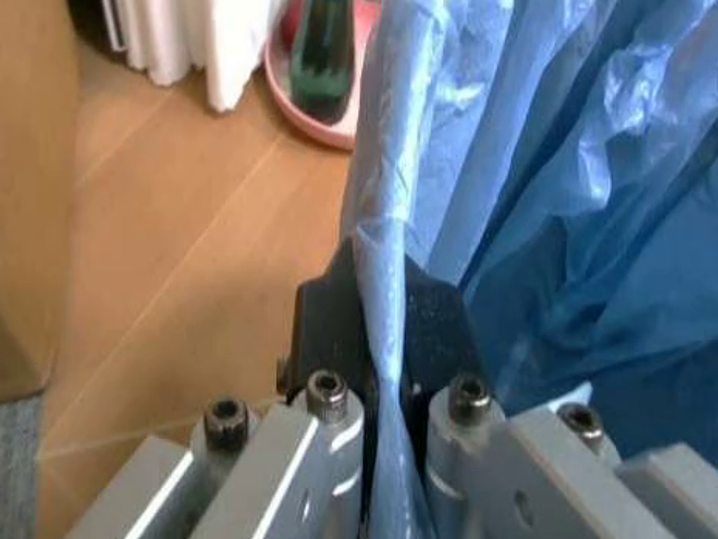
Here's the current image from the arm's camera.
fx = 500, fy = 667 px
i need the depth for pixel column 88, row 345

42.7 cm

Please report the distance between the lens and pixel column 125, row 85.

57.0 cm

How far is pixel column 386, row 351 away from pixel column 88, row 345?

40.8 cm

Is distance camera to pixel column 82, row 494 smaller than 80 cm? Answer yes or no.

Yes

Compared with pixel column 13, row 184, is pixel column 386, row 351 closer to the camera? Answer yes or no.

Yes

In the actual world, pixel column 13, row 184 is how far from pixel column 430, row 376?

37.5 cm

